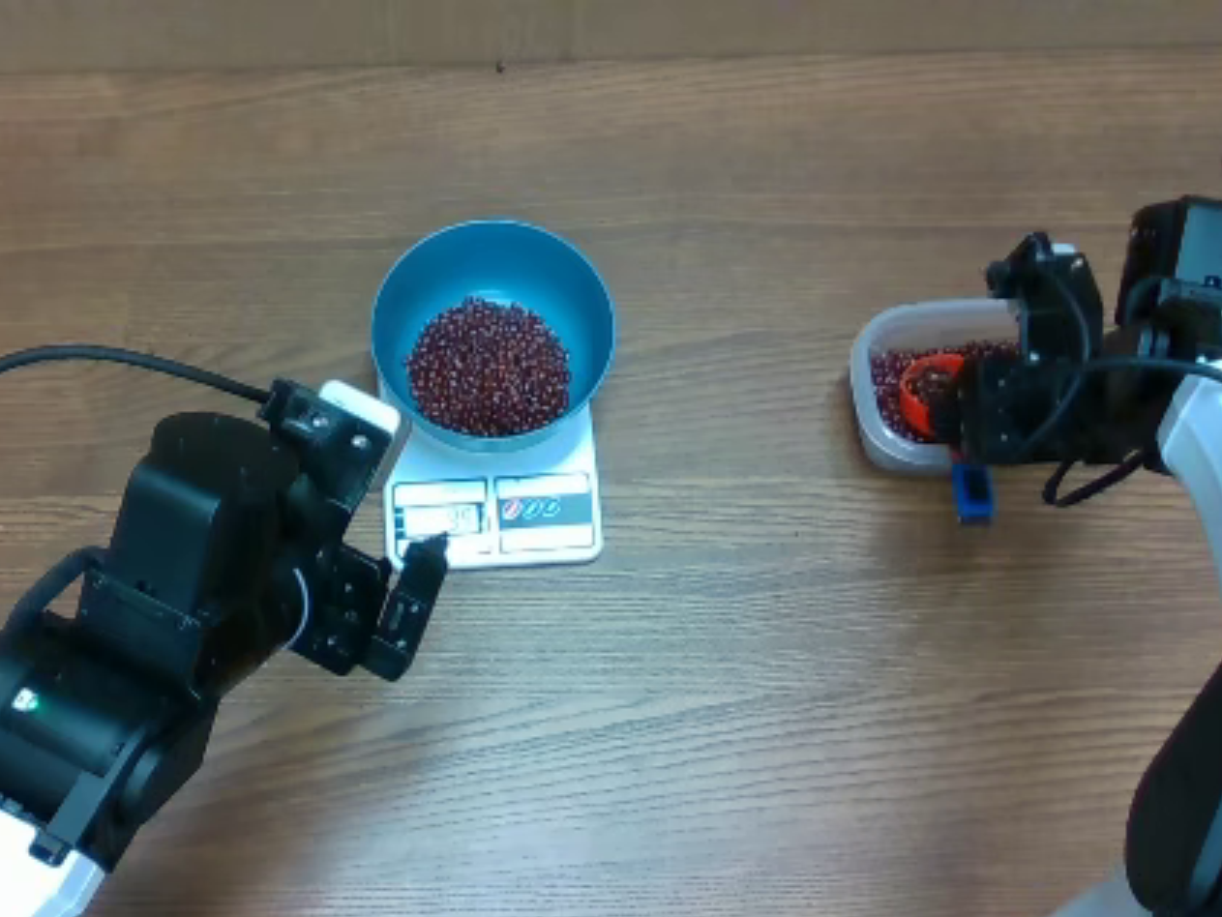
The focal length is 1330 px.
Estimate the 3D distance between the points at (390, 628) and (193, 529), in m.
0.174
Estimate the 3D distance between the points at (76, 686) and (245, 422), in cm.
12.6
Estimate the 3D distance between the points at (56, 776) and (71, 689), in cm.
3.2
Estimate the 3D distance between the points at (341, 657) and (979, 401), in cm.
41.4
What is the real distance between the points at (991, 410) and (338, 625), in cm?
41.8
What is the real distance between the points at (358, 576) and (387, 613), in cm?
3.4
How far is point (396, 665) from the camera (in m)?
0.639
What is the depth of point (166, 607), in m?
0.495
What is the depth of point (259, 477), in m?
0.495
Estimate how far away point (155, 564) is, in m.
0.490
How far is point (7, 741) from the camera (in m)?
0.459
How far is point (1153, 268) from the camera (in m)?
0.694
